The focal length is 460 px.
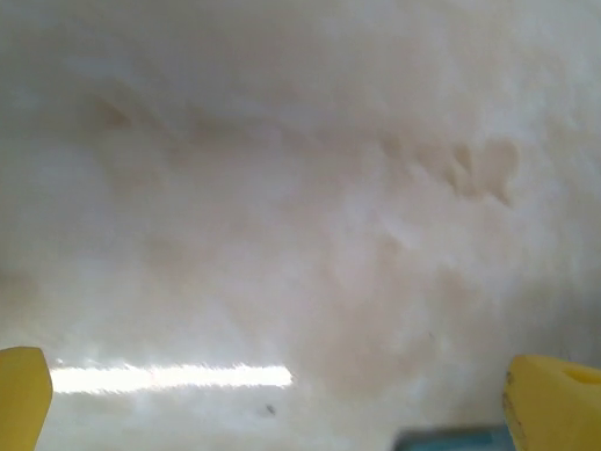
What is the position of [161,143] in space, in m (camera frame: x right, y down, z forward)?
(-0.038, -0.023, 0.123)

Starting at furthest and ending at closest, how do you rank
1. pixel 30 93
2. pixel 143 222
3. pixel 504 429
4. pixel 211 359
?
1. pixel 504 429
2. pixel 211 359
3. pixel 143 222
4. pixel 30 93

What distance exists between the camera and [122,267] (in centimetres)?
12.4

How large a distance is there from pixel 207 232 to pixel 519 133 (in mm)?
142

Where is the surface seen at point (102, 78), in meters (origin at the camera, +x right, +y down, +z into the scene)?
(-0.050, -0.038, 0.112)

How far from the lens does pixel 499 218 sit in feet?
0.663

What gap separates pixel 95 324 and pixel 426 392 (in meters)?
0.142

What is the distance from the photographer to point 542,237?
221mm

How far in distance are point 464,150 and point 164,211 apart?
0.120 m

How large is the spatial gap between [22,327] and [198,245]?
5.1 cm

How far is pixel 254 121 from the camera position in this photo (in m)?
0.135

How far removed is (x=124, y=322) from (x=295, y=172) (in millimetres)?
68

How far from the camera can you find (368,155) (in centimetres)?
15.9

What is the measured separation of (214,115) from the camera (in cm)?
12.9

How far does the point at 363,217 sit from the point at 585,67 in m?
0.137

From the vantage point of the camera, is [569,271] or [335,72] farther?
[569,271]

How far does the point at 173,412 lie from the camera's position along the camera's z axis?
0.142 meters

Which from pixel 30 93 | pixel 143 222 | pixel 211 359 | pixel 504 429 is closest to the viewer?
pixel 30 93

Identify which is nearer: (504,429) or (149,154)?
(149,154)

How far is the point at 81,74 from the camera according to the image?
0.109 m

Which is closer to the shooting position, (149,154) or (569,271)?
(149,154)

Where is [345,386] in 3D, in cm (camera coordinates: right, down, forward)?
(1.7, 6.1, 17.6)

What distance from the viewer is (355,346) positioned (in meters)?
0.175
